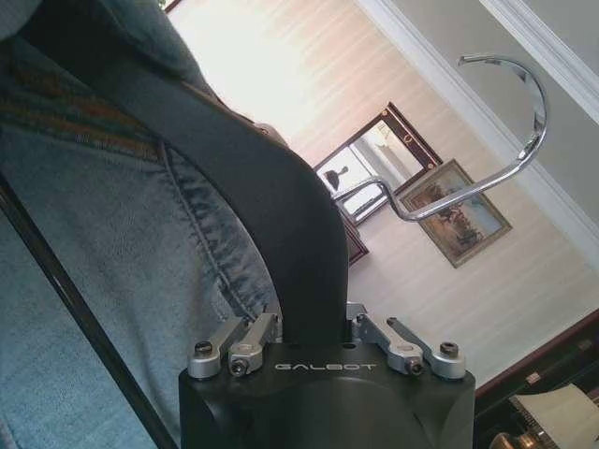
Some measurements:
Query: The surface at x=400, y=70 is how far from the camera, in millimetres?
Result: 3502 millimetres
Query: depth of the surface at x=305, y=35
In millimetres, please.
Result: 3669 millimetres
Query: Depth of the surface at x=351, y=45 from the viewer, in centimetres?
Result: 358.7 centimetres
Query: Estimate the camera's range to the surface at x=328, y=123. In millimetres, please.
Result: 3616 millimetres
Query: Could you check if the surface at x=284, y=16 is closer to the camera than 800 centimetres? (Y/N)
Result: Y
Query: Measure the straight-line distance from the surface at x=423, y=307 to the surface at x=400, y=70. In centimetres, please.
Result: 227.1 centimetres
